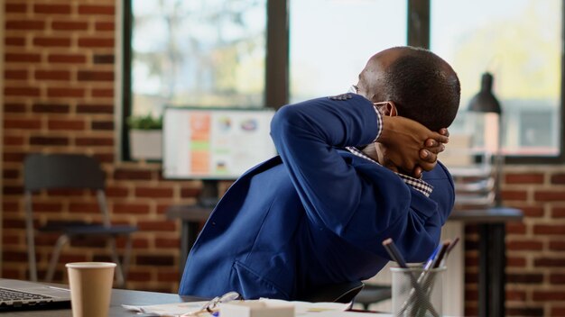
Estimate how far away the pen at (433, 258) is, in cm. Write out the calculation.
Edges: (442, 244), (424, 269)
Actual size across the view ≈ 6.9 cm
Size in pixels = sqrt((442 - 424)^2 + (269 - 244)^2) = 31 px
Focal length ≈ 1400 px
Depth = focal length * actual size / size in pixels = 1400 * 6.9 / 31 = 311.6 cm
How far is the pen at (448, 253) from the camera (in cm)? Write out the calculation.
Edges: (459, 237), (440, 266)
Actual size across the view ≈ 7.6 cm
Size in pixels = sqrt((459 - 440)^2 + (266 - 237)^2) = 35 px
Depth = focal length * actual size / size in pixels = 1400 * 7.6 / 35 = 304.0 cm
